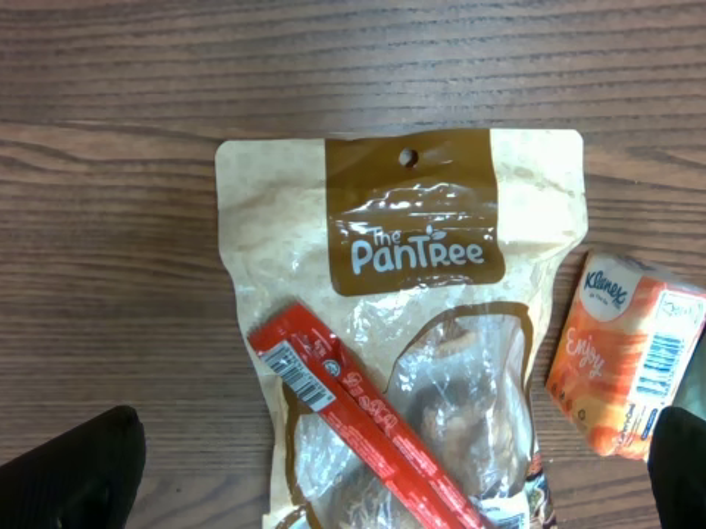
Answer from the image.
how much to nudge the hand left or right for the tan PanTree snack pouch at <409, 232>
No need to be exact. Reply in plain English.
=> Should be 8 millimeters to the right.
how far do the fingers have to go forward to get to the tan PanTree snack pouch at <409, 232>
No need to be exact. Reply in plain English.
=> Approx. 109 millimeters.
